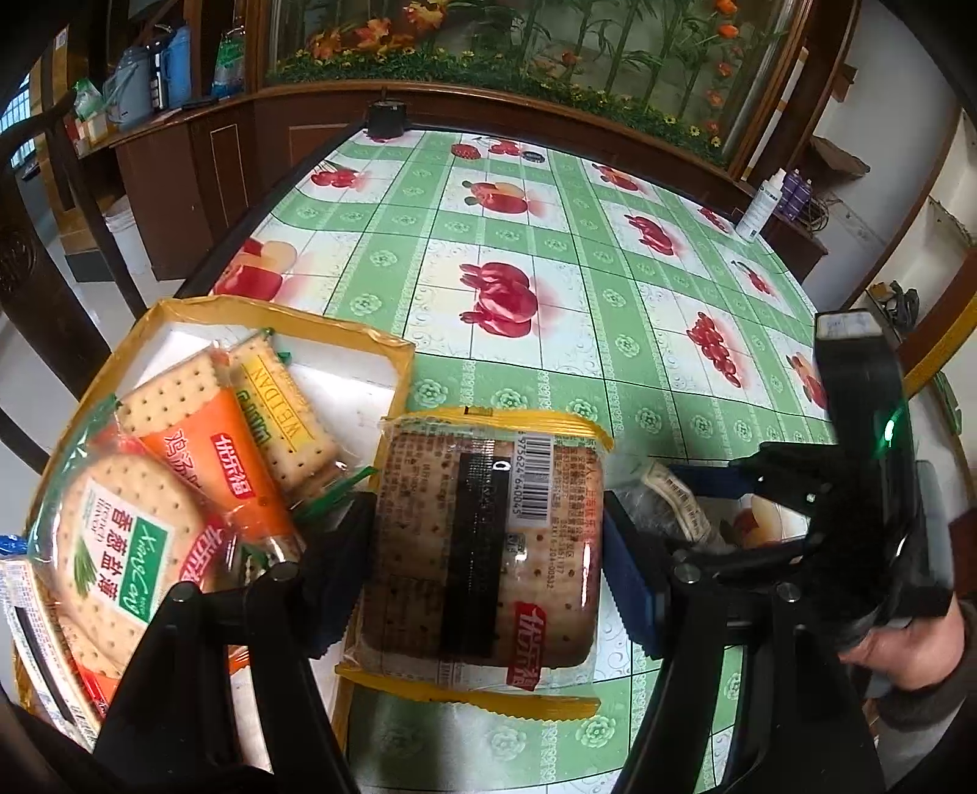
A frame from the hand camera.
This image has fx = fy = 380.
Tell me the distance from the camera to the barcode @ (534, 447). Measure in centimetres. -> 11 cm
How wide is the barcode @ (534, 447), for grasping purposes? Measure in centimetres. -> 1 cm
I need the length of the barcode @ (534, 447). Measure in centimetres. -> 3 cm
